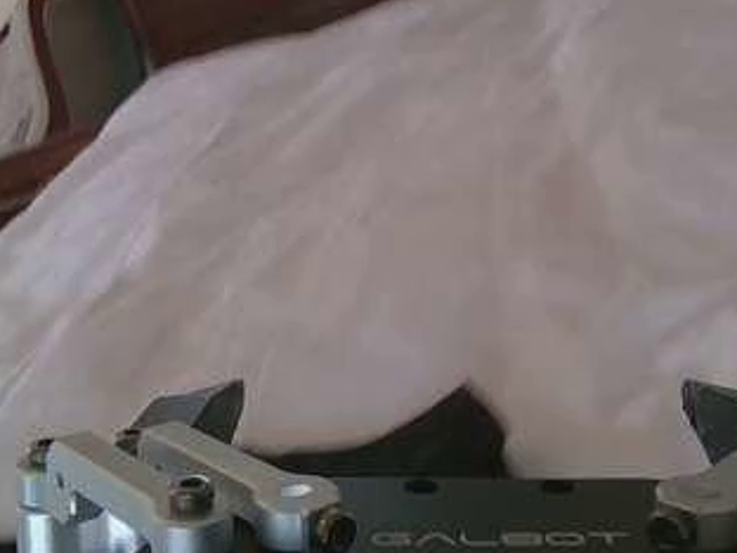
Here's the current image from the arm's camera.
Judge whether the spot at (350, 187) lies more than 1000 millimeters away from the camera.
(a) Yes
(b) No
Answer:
(b) No
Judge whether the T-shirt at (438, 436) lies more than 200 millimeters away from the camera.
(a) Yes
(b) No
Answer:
(a) Yes
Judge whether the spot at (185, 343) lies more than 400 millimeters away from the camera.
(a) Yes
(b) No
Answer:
(a) Yes
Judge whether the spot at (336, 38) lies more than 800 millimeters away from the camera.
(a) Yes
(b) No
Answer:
(a) Yes
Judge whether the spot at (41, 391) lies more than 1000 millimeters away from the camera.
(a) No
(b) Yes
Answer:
(a) No
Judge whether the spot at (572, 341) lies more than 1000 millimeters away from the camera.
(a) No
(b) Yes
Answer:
(a) No
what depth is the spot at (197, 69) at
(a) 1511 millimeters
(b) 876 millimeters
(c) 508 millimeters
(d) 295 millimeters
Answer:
(a) 1511 millimeters
